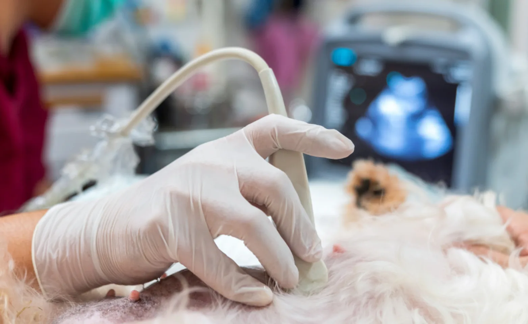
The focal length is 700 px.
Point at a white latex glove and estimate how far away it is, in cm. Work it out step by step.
Position in the image: (191, 218)
Edges: (35, 268), (352, 149)
Apparent span = √((352 − 35)² + (268 − 149)²) = 339 px
Physical span ≈ 20.5 cm
Depth = focal length × physical span ÷ apparent span = 700 × 20.5 ÷ 339 = 42.3 cm
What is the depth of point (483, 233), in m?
0.502
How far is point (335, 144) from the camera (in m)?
0.423
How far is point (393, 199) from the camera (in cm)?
55.9
